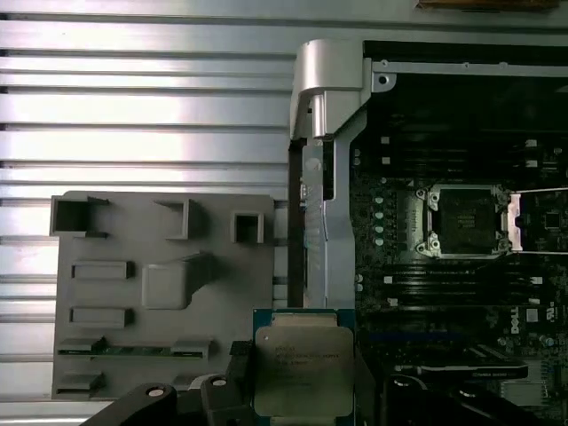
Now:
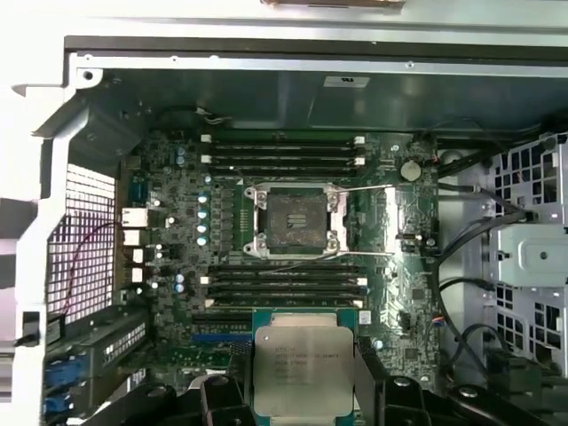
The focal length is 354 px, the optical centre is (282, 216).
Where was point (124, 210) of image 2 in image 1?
hidden
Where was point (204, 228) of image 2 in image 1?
[382, 229]
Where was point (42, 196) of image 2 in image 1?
[325, 197]
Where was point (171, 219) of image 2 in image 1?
hidden
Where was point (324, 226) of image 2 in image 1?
[493, 227]
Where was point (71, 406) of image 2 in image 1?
hidden
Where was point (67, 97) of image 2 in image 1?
[363, 100]
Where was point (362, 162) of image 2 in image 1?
[535, 165]
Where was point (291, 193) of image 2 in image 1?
[460, 195]
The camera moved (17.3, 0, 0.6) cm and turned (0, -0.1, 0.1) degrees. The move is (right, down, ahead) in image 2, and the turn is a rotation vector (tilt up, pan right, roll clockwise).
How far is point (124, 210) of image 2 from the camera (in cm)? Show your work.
Same point in image 1: hidden, so can't triangulate
Depth by eye ≈ 31.8 cm
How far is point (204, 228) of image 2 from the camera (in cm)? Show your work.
Same point in image 1: (382, 229)
Lens distortion: small
Without the rotation = (382, 229) rotated by (0, 0.1, -0.1) degrees = (383, 229)
Disparity in x = 383 − 204 = 179 px
Pixels from centre = 383 − 282 = 101 px
Depth = (focal length × move right − pixels from centre × move ahead) ÷ disparity = (354 × 17.3 − 101 × 0.6) ÷ 179 = (6124.2 − 60.6) ÷ 179 = 6063.6 ÷ 179 = 33.9 cm
